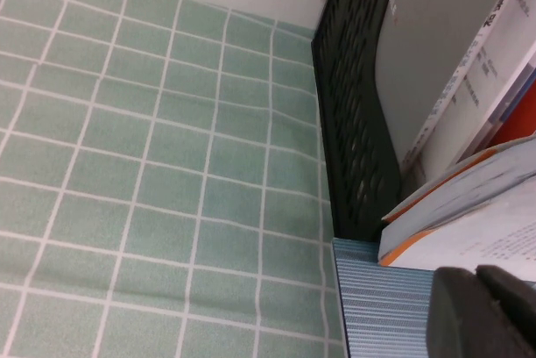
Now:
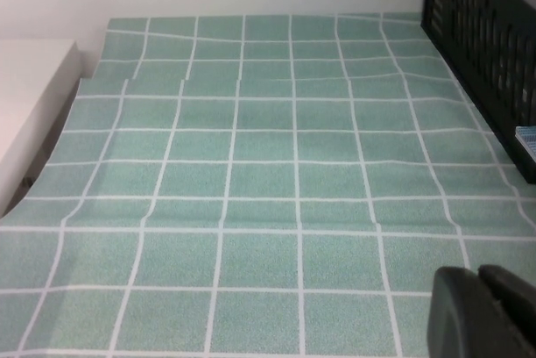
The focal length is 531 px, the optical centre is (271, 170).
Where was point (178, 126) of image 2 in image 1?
[15, 128]
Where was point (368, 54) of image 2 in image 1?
[248, 71]
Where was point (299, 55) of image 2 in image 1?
[178, 54]
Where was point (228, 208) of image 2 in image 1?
[43, 254]
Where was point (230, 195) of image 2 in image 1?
[50, 237]
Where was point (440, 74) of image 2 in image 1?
[307, 116]
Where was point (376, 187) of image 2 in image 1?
[202, 252]
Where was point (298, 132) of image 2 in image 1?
[146, 163]
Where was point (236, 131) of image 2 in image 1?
[80, 148]
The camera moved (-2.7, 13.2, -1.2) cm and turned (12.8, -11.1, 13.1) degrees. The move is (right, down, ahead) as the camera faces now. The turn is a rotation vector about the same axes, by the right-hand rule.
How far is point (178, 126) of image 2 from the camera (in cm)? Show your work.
In image 1: (15, 128)
Lens distortion: small
Corrected for the turn = (15, 128) rotated by (-12.8, 11.1, -13.1) degrees = (139, 290)
Disparity in y = 290 - 126 = 164 px
Pixels from centre = 290 - 170 = 120 px
Depth = (focal length * move down - pixels from centre * move ahead) / disparity = (531 * 13.2 - 120 * (-1.2)) / 164 = (7009.2 - (-144)) / 164 = 7153.2 / 164 = 43.6 cm
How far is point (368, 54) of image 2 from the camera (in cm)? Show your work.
In image 1: (248, 71)
Lens distortion: small
Corrected for the turn = (248, 71) rotated by (-12.8, 11.1, -13.1) degrees = (342, 186)
Disparity in y = 186 - 54 = 132 px
Pixels from centre = 186 - 170 = 16 px
Depth = (focal length * move down - pixels from centre * move ahead) / disparity = (531 * 13.2 - 16 * (-1.2)) / 132 = (7009.2 - (-19.2)) / 132 = 7028.4 / 132 = 53.2 cm
